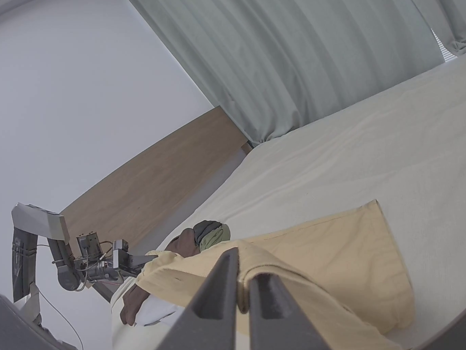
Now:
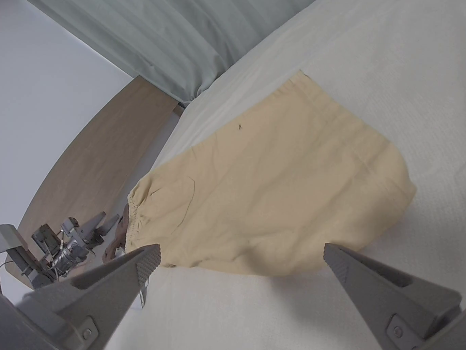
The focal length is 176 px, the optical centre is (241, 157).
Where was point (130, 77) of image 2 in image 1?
[211, 106]
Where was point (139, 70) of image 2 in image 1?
[221, 101]
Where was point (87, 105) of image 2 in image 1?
[168, 120]
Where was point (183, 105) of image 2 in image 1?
[251, 144]
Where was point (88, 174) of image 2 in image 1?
[152, 182]
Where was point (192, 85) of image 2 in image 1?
[266, 129]
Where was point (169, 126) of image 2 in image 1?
[234, 160]
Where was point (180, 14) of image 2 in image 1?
[272, 64]
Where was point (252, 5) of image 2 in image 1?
[340, 74]
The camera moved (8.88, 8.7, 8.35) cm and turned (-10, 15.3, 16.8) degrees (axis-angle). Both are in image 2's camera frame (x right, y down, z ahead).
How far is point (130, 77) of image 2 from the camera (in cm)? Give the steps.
In image 1: (211, 106)
Lens distortion: too large to triangulate
Estimated depth ≈ 119.2 cm
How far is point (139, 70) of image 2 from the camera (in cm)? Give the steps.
In image 1: (221, 101)
Lens distortion: too large to triangulate
Estimated depth ≈ 114.5 cm
